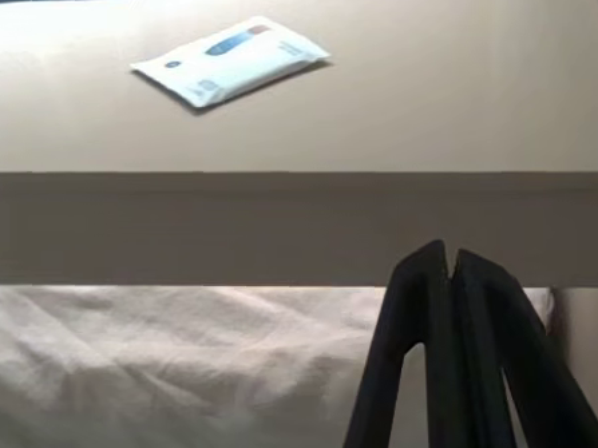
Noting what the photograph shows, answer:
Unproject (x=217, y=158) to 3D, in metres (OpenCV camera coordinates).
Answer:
(-0.054, -0.043, 0.607)

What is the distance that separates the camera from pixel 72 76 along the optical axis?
2.382 ft

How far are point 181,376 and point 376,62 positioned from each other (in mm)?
396

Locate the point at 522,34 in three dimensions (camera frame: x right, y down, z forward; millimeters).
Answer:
(188, -159, 739)

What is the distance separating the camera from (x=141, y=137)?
2.095 ft

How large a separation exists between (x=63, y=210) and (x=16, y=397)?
0.40 metres

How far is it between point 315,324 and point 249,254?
0.996ft

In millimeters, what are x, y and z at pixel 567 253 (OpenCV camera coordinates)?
(191, 21, 609)

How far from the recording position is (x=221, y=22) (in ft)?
2.60

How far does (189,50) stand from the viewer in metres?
0.74

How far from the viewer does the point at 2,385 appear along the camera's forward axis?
947 mm

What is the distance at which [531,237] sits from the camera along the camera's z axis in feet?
1.98

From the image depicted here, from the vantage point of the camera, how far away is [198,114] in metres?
0.66

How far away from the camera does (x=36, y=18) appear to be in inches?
32.67

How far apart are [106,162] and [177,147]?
0.05 metres

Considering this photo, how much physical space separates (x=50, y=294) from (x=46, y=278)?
1.056 feet

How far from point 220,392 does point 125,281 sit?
27.4 cm

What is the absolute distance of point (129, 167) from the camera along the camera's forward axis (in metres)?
0.60
